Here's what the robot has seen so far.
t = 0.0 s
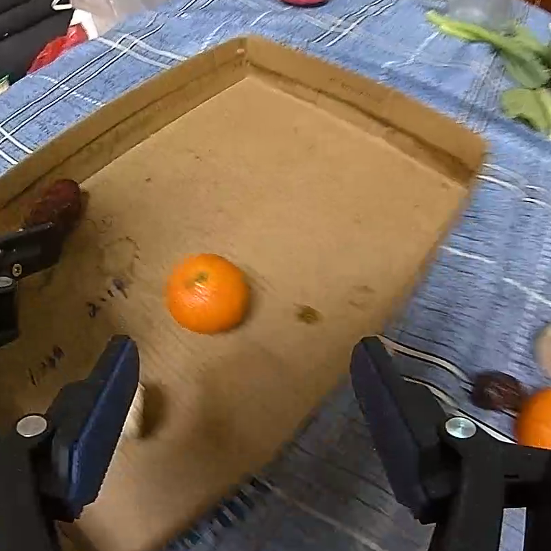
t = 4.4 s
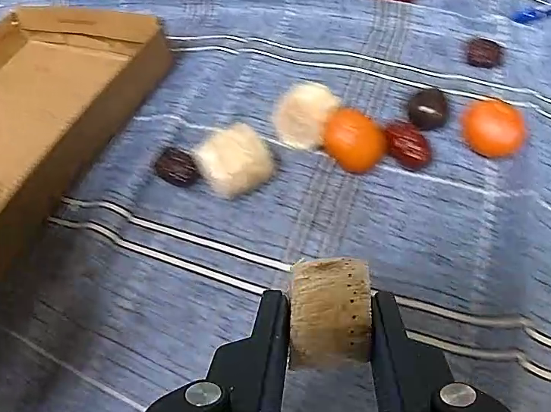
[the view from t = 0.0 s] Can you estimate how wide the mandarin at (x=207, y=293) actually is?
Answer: 0.037 m
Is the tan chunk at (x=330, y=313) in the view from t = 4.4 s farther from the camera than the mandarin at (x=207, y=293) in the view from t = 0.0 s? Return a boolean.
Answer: false
